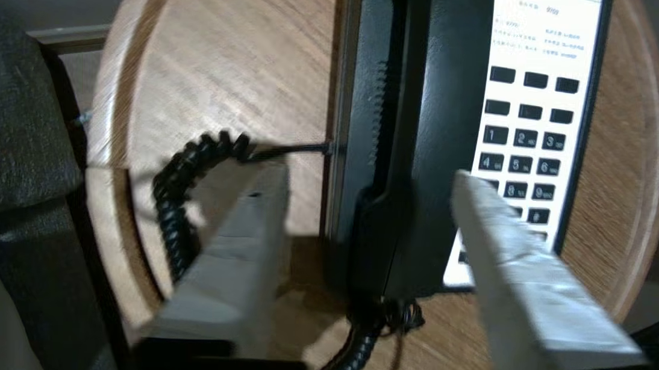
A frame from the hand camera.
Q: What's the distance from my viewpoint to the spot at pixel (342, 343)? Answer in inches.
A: 10.1 in
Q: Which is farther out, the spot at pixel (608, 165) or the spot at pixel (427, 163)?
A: the spot at pixel (608, 165)
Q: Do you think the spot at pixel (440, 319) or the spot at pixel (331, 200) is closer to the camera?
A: the spot at pixel (331, 200)
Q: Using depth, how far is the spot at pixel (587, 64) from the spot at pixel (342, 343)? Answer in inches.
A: 8.7 in
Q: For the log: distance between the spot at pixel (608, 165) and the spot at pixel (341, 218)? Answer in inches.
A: 9.8 in
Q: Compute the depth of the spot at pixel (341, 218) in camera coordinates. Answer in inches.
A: 8.0 in
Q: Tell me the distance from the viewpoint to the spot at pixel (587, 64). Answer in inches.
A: 8.7 in
